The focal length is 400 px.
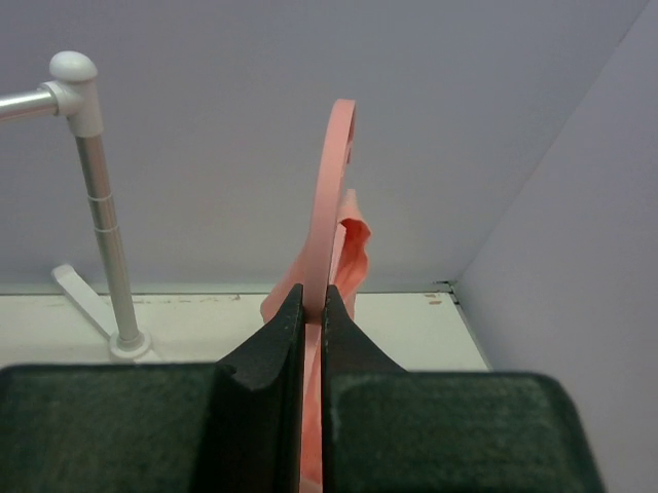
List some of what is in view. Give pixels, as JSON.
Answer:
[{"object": "thin pink hanger", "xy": [331, 204]}]

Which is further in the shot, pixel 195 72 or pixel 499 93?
pixel 499 93

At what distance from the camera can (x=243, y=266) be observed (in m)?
0.724

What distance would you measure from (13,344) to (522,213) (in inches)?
33.38

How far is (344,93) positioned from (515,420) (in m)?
0.561

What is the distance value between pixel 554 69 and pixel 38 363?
0.851 metres

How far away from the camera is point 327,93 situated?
53.9 centimetres

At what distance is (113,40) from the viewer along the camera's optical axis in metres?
0.438

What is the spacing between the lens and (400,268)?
83.7 cm

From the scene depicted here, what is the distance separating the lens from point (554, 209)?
0.683 meters

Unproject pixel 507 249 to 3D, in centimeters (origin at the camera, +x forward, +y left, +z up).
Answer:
(78.0, -33.6, 0.1)

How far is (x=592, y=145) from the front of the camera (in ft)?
2.048

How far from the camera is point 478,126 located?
633 mm

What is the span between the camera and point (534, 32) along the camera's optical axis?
54.6 centimetres

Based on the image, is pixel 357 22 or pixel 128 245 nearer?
pixel 357 22

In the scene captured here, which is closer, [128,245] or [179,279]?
[128,245]

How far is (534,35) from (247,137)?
42.2cm

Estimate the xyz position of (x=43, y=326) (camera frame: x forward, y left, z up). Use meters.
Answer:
(0.582, 0.429, -0.112)
